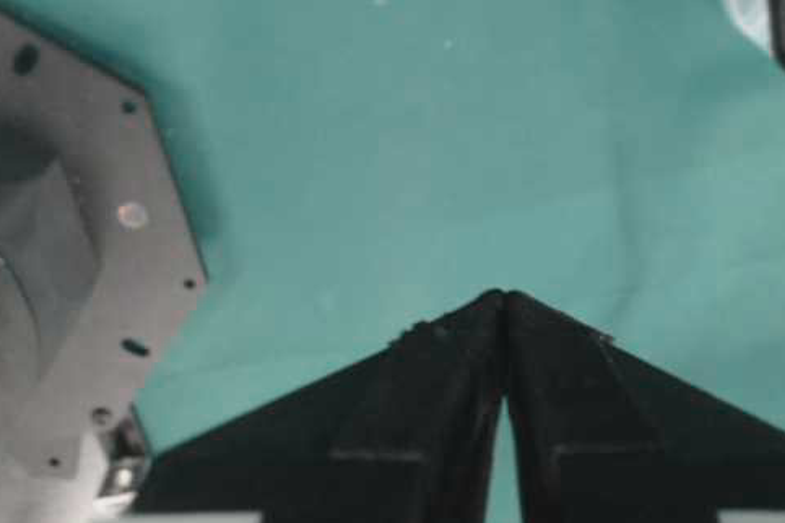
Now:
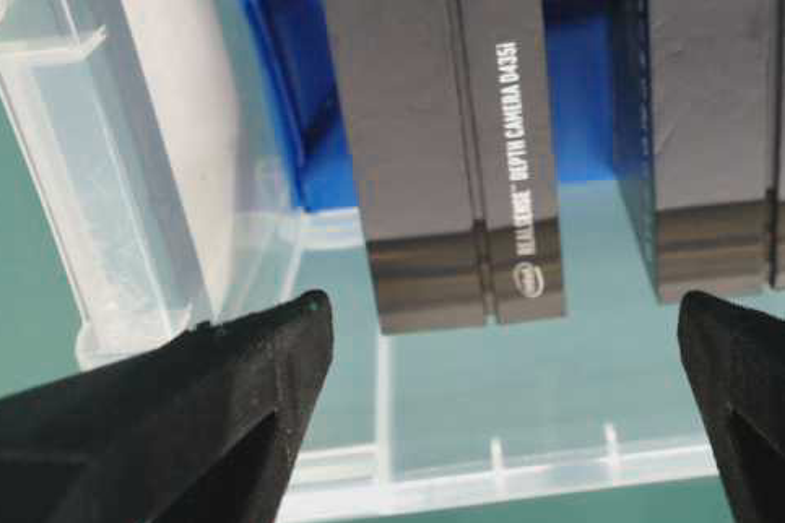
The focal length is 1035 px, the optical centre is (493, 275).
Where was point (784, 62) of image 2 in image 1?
out of view
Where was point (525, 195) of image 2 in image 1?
out of view
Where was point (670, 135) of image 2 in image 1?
out of view
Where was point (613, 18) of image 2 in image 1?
out of view
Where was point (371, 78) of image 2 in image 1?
out of view
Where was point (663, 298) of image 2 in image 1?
out of view
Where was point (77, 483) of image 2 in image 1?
on the gripper
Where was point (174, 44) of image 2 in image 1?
out of view
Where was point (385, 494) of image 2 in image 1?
out of view
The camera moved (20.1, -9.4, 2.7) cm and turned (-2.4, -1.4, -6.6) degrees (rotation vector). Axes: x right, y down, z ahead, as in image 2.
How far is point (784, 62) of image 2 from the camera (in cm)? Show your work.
In image 1: out of view, so can't triangulate
Estimated depth ~ 26.2 cm
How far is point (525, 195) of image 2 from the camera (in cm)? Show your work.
In image 1: out of view, so can't triangulate
Estimated depth ~ 27.6 cm
